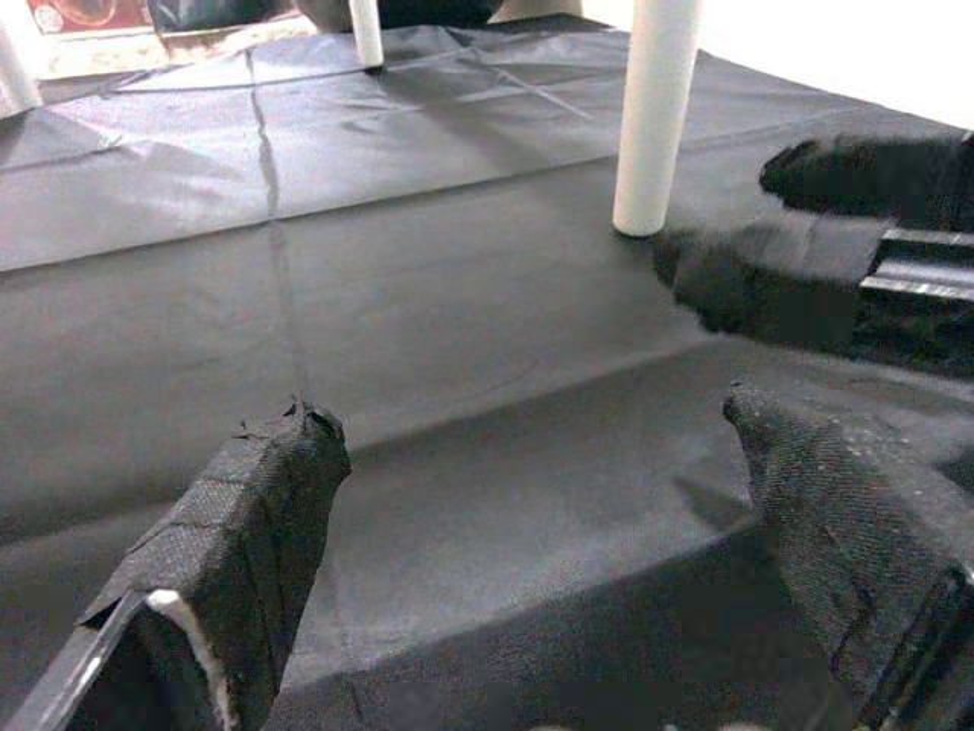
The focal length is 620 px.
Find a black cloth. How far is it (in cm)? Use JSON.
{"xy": [390, 247], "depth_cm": 37.8}
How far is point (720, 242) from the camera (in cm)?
12.1
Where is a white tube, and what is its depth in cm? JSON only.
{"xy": [664, 23], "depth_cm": 28.6}
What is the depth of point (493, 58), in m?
0.75
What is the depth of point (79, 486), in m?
0.23
